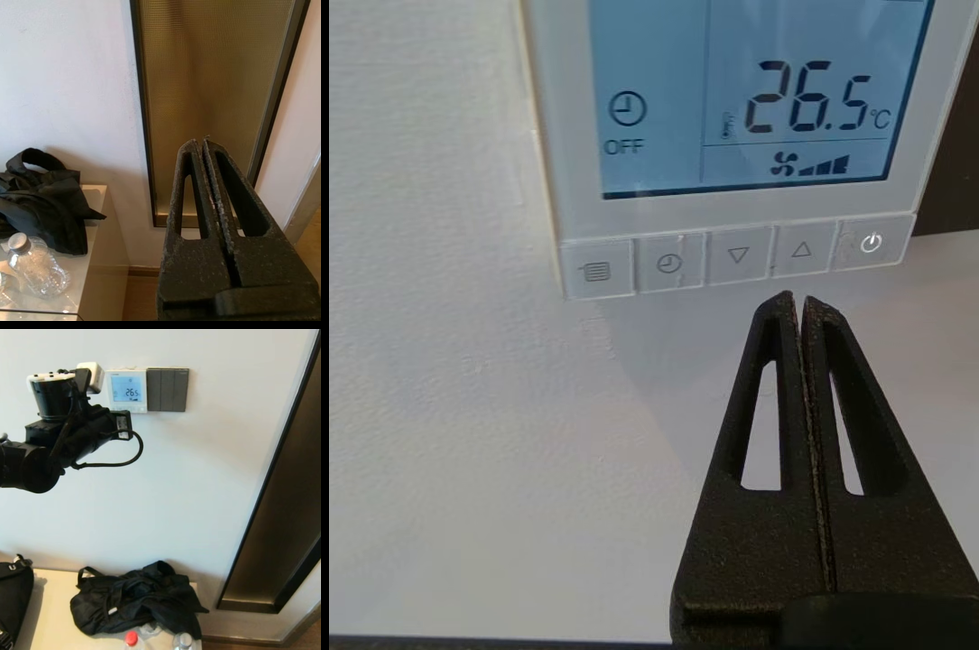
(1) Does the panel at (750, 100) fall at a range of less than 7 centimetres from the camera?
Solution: No.
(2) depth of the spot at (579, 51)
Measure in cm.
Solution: 10.3 centimetres.
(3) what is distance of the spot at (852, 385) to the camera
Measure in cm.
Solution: 10.4 centimetres.
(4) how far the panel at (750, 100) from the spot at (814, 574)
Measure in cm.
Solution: 8.7 centimetres.
